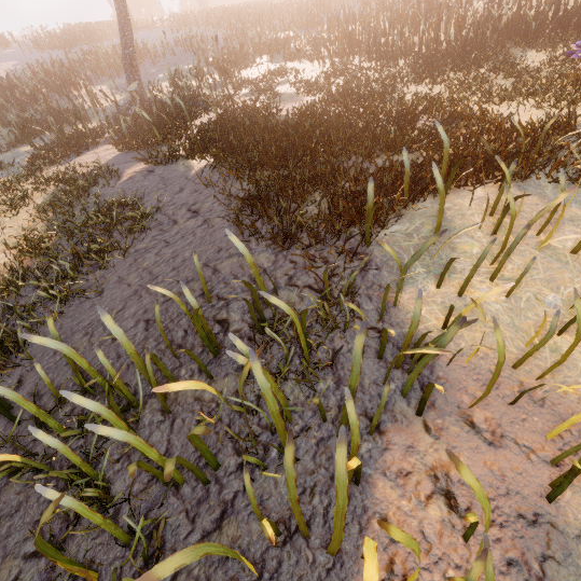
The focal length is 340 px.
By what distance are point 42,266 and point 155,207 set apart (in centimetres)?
233

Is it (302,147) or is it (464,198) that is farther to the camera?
(302,147)

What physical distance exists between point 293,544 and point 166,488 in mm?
1122

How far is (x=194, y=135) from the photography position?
31.5 ft

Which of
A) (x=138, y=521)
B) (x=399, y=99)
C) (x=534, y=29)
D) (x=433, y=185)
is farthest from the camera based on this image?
(x=534, y=29)

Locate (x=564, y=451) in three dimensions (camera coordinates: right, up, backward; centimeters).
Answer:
(228, -133, -296)

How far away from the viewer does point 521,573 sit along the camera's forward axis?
2.30 m

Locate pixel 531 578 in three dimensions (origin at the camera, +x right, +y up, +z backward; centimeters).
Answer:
(153, -182, -229)

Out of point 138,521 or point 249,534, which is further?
point 138,521

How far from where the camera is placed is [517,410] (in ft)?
10.5

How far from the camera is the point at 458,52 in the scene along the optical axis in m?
11.6

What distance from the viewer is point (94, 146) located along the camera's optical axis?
39.1 feet

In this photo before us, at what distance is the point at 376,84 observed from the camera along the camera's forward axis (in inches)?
428

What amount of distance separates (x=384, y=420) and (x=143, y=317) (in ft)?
10.7

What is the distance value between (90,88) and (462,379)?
18.8m

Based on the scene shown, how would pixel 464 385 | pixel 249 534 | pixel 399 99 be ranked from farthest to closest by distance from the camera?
pixel 399 99 > pixel 464 385 > pixel 249 534

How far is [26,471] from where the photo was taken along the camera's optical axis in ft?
10.7

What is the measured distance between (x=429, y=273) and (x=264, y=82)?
42.9ft

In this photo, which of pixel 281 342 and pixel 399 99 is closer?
pixel 281 342

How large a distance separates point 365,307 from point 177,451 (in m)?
2.39

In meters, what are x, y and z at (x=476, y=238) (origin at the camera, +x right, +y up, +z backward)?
(2.60, 0.73, -4.77)

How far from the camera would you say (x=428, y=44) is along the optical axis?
12.7 m

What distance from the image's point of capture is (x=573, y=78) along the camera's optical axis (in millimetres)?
7326
